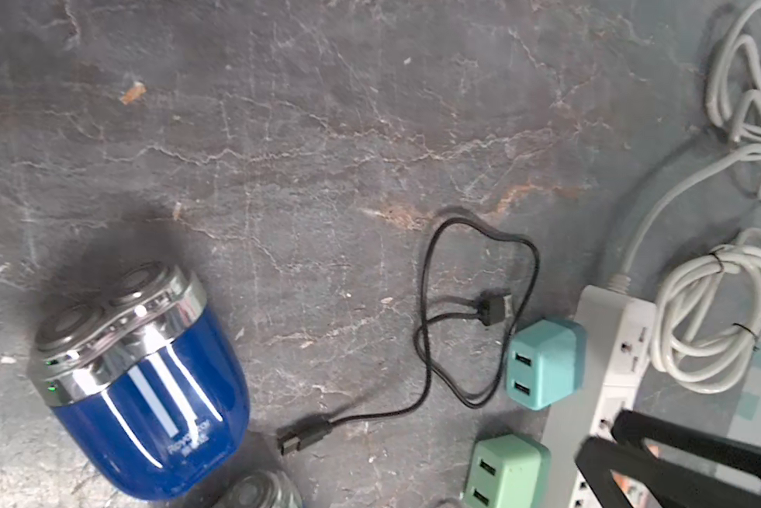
Q: To grasp the teal adapter located at (543, 362), what opening width is needed?
A: 1.9 inches.
Q: What's the camera's distance to the white power strip located at (616, 316)?
A: 13.2 inches.
